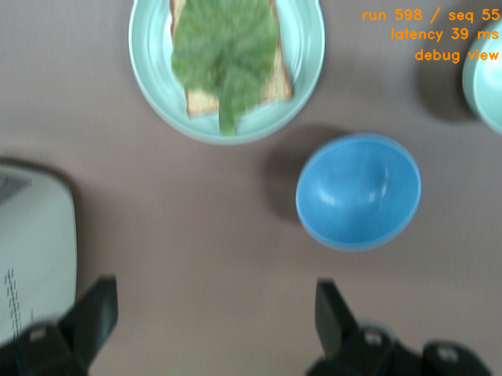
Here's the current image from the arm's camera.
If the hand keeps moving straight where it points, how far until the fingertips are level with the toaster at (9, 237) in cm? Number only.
14.4
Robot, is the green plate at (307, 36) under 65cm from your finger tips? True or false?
True.
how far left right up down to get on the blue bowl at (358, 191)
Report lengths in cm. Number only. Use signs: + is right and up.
[15.7, 1.6]
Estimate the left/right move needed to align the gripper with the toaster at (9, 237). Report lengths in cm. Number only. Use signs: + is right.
-20.1
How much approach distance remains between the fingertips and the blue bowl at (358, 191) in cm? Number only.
25.0
